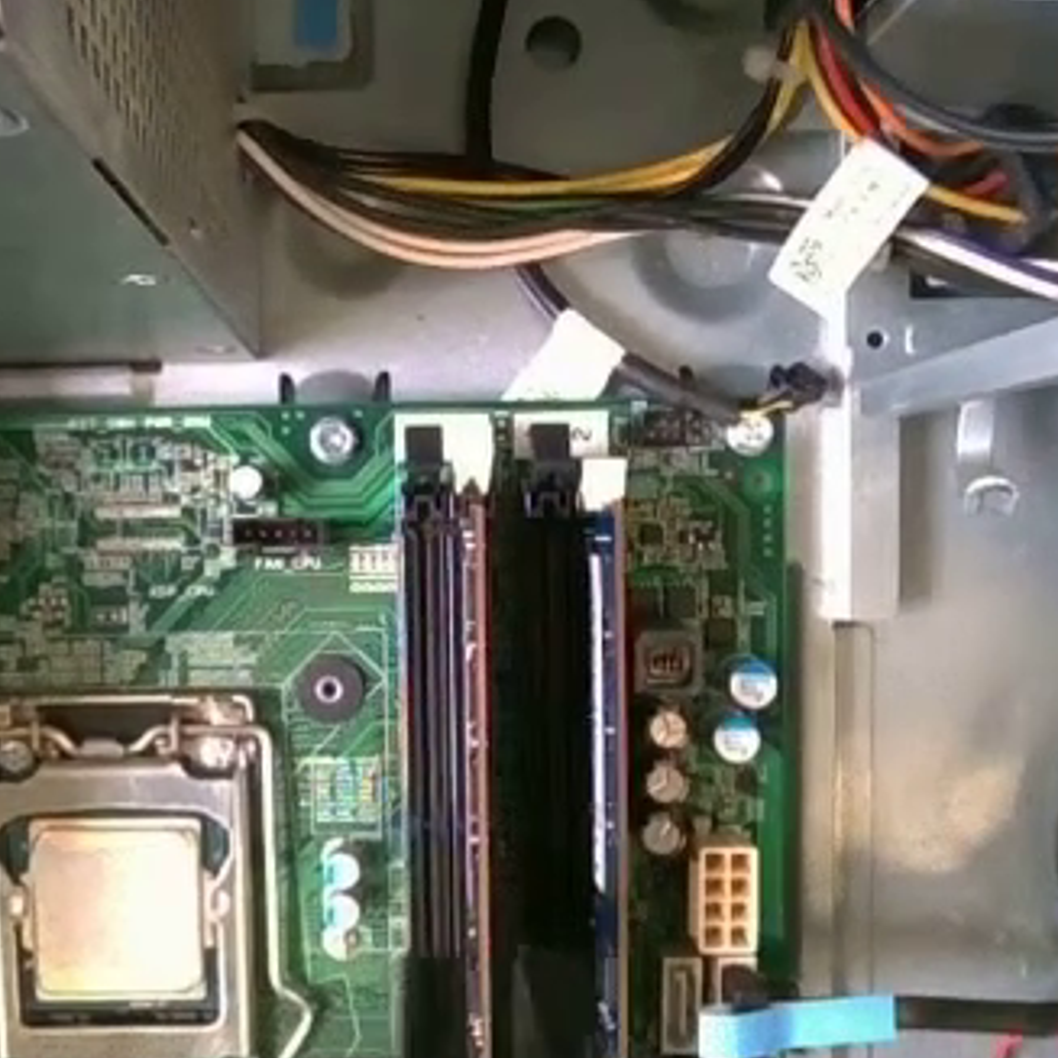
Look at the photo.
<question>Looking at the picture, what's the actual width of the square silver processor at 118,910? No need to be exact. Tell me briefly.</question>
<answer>About 0.03 metres, judging by the image.</answer>
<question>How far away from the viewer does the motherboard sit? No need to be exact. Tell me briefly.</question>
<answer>Depth: 0.22 metres.</answer>
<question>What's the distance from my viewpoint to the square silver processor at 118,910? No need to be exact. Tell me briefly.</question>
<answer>Close to 0.22 metres.</answer>
